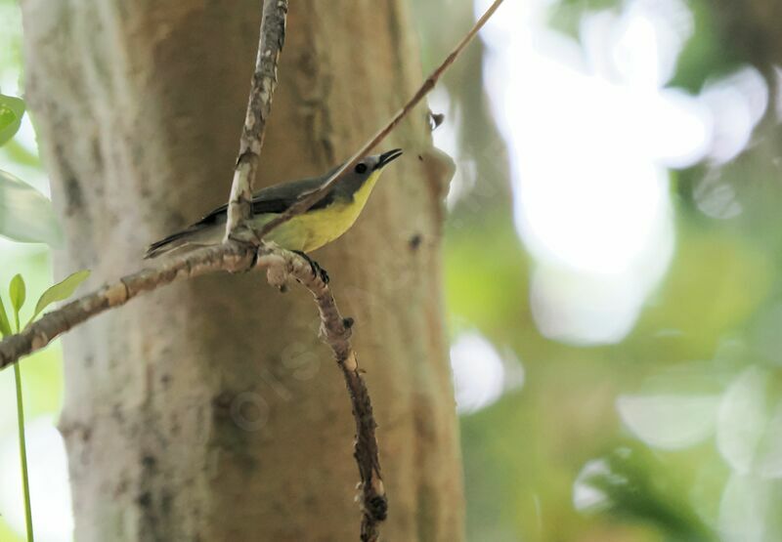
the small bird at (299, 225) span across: 0.03 m
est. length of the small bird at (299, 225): 0.10 m
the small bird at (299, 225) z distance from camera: 0.51 m
